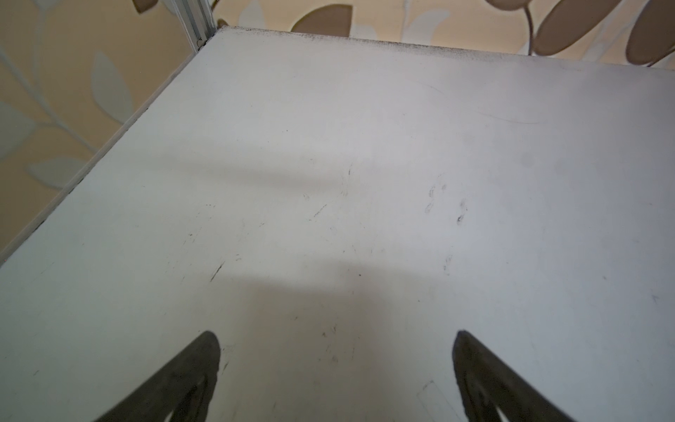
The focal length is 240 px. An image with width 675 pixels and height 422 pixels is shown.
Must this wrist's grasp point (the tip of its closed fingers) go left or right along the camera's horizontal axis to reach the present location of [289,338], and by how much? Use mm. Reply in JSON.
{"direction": "left", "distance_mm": 28}

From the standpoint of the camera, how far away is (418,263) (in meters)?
0.17

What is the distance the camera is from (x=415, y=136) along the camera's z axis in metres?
0.24

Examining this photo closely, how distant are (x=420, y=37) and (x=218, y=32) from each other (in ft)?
1.00

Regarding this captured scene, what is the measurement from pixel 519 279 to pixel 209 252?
0.22 meters

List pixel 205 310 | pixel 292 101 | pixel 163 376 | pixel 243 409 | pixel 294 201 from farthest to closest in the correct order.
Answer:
pixel 292 101 > pixel 294 201 > pixel 205 310 > pixel 243 409 > pixel 163 376

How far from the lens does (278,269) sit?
163 millimetres

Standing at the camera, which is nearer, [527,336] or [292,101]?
[527,336]

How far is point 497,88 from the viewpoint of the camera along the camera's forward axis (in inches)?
11.26

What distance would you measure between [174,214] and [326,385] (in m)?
0.16

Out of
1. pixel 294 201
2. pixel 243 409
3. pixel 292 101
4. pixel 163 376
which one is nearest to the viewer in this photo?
pixel 163 376

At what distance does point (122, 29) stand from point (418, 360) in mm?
444

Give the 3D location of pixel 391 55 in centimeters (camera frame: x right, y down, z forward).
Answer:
(7.5, -19.8, 32.4)

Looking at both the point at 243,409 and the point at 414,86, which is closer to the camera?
the point at 243,409

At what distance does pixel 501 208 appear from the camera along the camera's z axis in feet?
0.63

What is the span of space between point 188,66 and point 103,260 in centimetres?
24.9

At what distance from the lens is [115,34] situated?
27.8 centimetres

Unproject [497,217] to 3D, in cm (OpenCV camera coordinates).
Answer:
(12.9, 0.6, 18.8)

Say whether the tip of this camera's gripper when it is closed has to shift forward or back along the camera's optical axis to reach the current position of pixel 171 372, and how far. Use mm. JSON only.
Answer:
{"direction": "back", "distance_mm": 23}

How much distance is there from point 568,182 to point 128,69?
1.633 feet

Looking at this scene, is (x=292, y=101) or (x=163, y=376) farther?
(x=292, y=101)

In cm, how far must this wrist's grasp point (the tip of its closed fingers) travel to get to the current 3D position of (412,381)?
6.8

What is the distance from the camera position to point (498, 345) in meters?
0.14

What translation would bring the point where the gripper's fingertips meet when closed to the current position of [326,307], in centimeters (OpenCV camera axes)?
(-0.6, 0.8, 5.7)

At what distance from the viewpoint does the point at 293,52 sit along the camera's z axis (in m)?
0.32

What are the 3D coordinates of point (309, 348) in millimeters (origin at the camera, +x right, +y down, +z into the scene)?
(-16, 76, 139)

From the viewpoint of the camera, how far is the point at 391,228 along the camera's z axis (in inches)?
7.14
